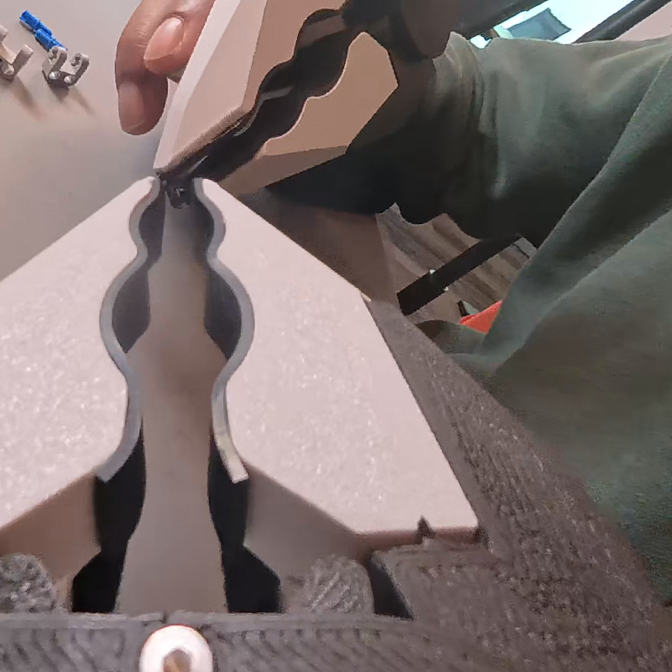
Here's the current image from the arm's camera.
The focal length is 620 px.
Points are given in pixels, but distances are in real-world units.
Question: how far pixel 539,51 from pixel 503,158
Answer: 0.08 meters

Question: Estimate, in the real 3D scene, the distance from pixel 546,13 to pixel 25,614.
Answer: 5.34 meters

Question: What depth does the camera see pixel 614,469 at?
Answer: 0.29 meters

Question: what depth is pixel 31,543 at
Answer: 0.06 meters

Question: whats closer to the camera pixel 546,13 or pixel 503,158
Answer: pixel 503,158

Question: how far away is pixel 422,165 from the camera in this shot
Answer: 0.39 meters

